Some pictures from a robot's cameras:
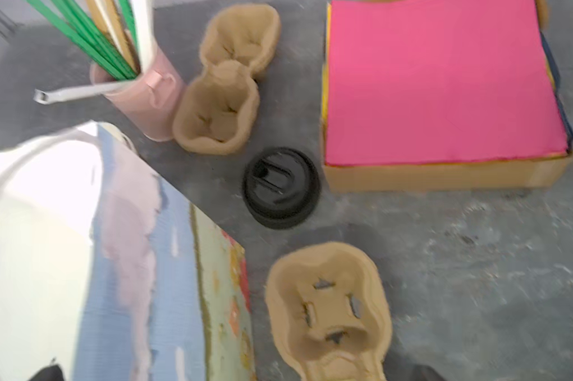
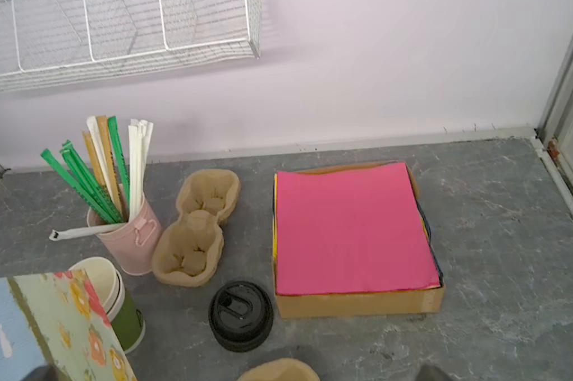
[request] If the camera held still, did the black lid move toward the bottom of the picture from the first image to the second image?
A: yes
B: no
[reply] A
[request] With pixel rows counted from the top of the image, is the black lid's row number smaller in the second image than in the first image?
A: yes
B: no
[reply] B
